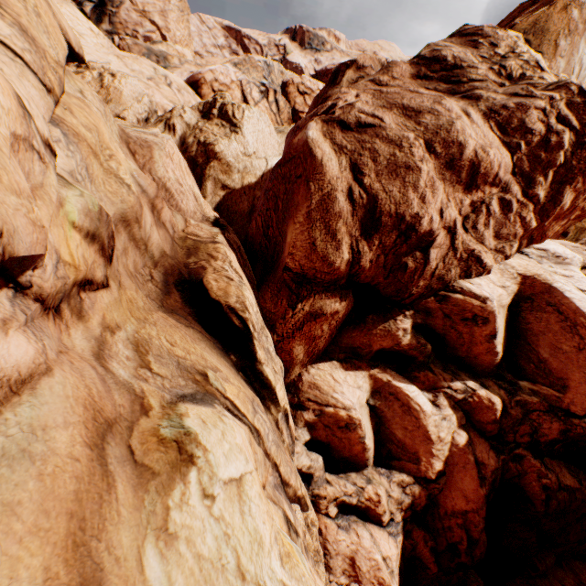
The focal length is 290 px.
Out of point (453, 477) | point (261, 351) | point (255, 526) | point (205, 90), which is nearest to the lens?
point (255, 526)

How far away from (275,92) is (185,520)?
4993 cm

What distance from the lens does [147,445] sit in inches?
184

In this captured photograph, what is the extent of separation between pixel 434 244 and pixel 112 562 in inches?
479

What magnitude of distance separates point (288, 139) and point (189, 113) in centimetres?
1203

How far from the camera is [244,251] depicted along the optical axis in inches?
608

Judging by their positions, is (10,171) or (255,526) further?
(255,526)

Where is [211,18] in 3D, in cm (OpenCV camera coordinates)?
(-2202, -7452, 7962)

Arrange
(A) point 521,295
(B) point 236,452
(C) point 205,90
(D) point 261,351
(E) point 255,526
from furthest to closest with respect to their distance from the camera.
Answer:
1. (C) point 205,90
2. (A) point 521,295
3. (D) point 261,351
4. (B) point 236,452
5. (E) point 255,526

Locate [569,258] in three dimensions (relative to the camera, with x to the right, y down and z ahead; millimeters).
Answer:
(12031, -1491, 12727)

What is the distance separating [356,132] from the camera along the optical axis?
11.8 metres

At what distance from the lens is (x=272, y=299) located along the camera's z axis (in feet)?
38.8

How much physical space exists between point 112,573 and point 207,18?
11021 cm

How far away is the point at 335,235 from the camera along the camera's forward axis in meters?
10.9

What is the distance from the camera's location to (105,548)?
3.10 meters

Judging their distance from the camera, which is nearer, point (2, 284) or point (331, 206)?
point (2, 284)

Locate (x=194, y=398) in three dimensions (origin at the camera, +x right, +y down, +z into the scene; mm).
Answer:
(-2038, 2190, 6066)

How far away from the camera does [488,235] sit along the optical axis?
40.8 feet

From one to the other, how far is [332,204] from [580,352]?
32.3ft

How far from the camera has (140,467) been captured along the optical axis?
441cm

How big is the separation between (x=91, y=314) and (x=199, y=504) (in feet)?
12.8

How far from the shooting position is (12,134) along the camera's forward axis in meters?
3.95

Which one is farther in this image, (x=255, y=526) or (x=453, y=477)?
(x=453, y=477)
